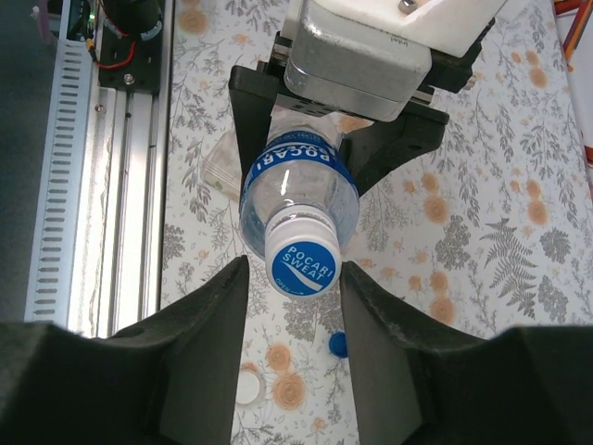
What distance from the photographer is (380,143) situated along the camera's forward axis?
0.636ft

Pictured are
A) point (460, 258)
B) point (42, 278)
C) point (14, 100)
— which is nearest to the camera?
point (42, 278)

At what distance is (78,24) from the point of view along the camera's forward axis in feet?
1.501

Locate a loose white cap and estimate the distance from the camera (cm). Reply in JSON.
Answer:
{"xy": [248, 388], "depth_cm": 41.8}

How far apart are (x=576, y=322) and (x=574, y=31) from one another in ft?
1.853

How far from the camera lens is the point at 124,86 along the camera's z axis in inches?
17.60

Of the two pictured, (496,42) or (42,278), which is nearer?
(42,278)

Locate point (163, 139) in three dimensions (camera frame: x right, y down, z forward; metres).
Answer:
(-0.169, -0.102, 0.455)

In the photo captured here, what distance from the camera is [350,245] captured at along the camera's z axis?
491 millimetres

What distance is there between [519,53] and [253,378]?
71.7cm

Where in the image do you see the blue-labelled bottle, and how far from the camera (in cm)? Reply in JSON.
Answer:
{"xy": [299, 184], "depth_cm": 16.4}

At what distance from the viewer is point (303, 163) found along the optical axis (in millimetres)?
166

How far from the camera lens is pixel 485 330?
520 mm

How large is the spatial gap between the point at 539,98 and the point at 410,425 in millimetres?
768

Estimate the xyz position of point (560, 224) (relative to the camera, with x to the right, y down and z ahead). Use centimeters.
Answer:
(43.6, 0.6, 60.2)

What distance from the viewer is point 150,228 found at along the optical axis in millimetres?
428

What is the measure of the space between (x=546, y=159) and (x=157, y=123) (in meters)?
0.631

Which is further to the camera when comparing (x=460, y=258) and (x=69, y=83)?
(x=460, y=258)

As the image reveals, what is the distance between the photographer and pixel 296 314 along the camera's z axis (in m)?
0.451

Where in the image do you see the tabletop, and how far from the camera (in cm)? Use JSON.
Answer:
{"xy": [482, 233], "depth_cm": 55.4}
